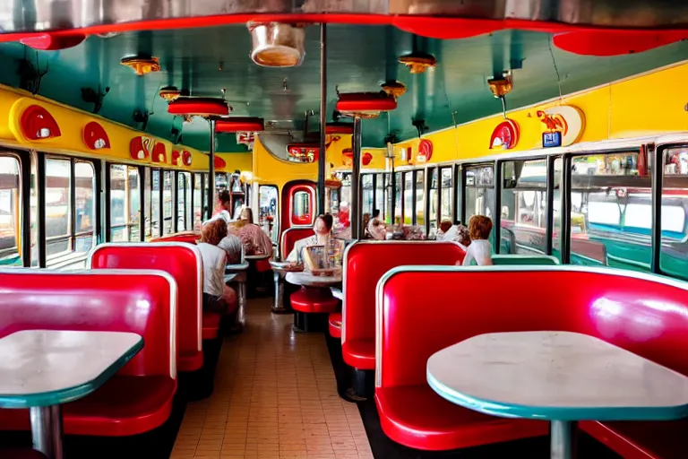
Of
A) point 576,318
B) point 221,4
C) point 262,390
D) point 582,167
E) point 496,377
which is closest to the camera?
point 496,377

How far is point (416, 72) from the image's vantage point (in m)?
4.91

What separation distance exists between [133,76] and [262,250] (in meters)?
2.70

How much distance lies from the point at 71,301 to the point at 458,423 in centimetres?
212

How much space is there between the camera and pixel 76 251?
21.7 feet

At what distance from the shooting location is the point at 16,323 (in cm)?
304

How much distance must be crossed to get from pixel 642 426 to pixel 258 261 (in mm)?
6338

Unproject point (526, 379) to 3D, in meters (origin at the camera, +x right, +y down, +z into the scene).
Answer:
(0.62, 0.51, 1.92)

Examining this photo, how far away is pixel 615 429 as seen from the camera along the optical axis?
2607 millimetres

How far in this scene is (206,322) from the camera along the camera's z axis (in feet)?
14.9

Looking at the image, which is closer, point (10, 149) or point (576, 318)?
point (576, 318)

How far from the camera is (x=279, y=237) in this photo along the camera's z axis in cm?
1002

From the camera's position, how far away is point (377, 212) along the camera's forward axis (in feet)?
32.8

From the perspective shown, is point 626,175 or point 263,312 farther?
point 263,312

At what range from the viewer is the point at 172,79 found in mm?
6871

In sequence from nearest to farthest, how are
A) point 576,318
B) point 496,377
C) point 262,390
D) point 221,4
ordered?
point 496,377 < point 221,4 < point 576,318 < point 262,390

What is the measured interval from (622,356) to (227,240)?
15.4 ft

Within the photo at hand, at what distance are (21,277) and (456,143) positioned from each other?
649cm

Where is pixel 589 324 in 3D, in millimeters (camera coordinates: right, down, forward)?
(1358, 529, 3117)

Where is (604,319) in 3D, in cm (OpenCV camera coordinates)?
(139, 48, 301)

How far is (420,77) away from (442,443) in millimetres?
4976

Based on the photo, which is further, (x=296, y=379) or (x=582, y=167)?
(x=582, y=167)

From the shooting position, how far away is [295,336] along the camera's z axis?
5930 millimetres
